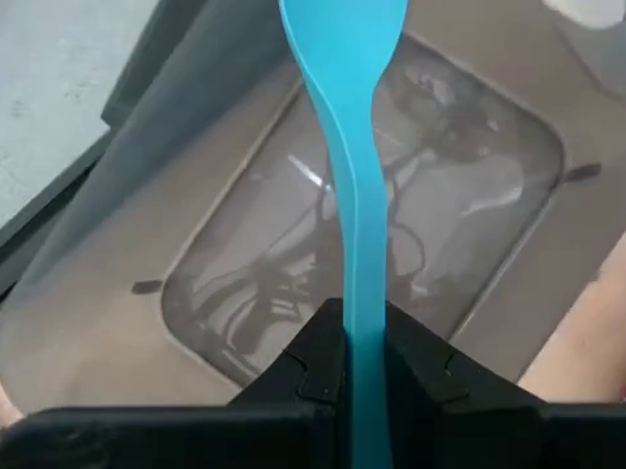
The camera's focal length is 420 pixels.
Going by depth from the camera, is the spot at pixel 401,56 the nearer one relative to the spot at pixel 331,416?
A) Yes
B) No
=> B)
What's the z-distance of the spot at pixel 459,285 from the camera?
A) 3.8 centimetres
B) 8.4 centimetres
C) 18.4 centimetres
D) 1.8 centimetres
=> C)
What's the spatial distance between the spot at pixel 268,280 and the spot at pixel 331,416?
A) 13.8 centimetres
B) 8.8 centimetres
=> A)
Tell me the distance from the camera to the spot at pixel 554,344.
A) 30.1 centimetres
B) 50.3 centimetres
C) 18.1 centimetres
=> C)
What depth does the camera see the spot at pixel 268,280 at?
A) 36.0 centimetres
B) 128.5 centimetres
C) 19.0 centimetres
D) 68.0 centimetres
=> C)
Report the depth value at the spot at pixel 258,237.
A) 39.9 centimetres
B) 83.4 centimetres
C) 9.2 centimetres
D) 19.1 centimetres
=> D)
